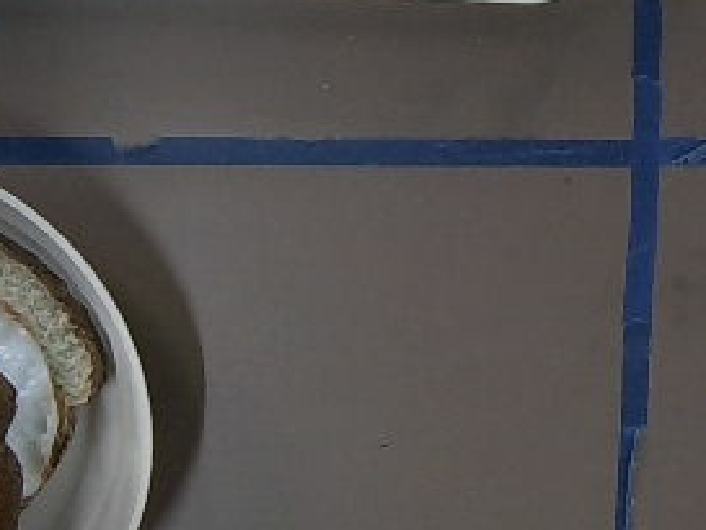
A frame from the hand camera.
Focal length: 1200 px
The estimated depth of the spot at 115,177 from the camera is 0.44 metres.
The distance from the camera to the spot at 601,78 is 0.42 metres.
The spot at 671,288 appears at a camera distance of 0.43 metres.
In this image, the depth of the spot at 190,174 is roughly 0.43 metres.
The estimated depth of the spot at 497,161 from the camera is 0.43 metres.
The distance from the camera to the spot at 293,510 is 0.45 metres.
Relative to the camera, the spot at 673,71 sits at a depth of 0.42 metres.
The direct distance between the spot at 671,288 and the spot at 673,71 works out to 0.08 metres.
